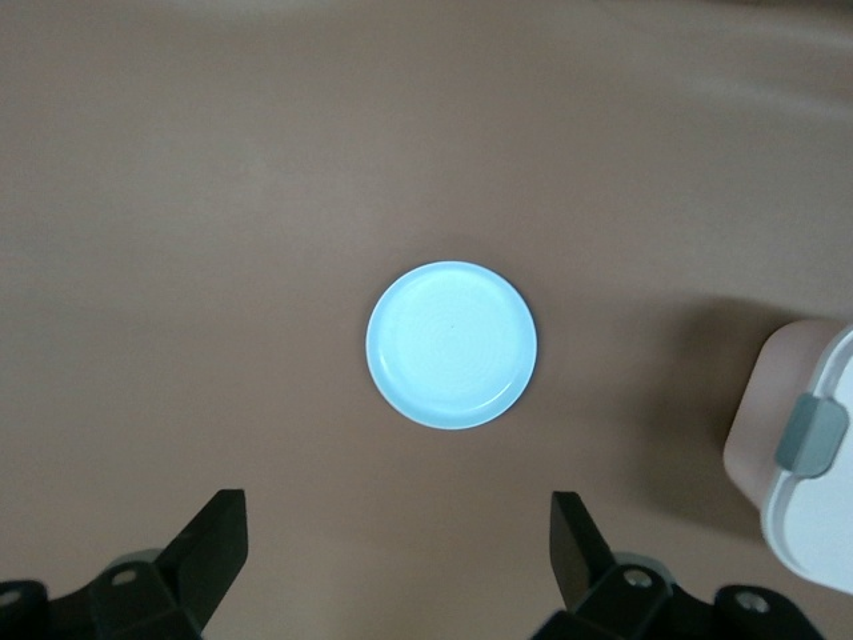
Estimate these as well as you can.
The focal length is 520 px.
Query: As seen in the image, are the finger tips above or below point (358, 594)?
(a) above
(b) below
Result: (a) above
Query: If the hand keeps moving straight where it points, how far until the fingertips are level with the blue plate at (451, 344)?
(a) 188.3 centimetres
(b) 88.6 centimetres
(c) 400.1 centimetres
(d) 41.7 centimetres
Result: (d) 41.7 centimetres
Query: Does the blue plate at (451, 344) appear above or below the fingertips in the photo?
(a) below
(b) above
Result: (b) above
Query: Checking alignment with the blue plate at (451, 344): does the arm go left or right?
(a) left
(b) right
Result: (b) right
